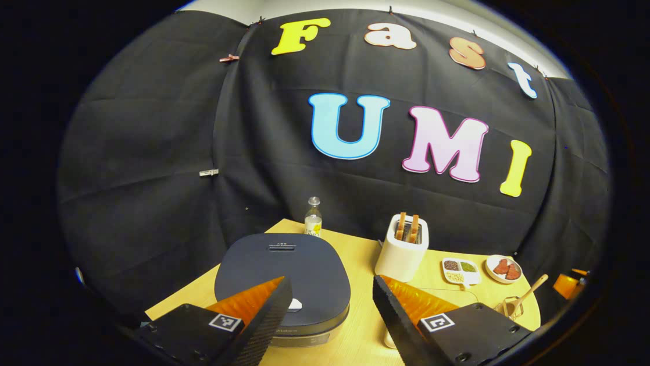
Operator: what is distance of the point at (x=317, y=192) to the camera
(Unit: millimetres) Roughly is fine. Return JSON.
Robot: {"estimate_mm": 793}
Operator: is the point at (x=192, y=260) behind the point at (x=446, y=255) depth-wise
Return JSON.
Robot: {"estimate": true}
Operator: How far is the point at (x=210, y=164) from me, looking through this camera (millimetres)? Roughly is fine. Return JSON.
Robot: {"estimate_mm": 815}
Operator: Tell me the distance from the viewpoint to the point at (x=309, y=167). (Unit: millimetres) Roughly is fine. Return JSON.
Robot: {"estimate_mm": 787}
